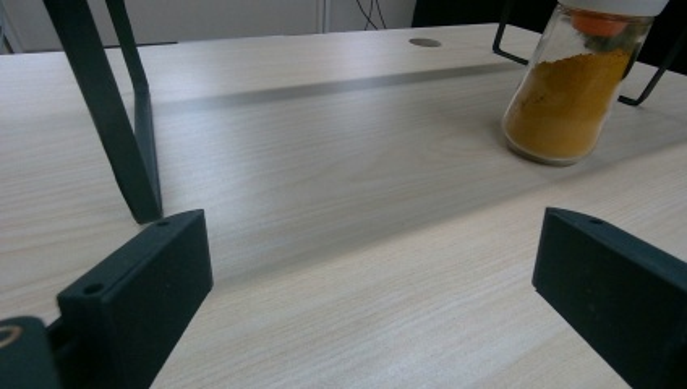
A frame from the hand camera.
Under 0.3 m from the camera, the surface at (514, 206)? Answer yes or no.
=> yes
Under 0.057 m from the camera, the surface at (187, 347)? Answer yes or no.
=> no
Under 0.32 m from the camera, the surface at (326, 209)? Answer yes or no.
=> yes
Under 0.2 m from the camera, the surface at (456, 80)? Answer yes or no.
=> no
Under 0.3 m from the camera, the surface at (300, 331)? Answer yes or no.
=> yes
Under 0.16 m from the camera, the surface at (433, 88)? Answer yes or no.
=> no
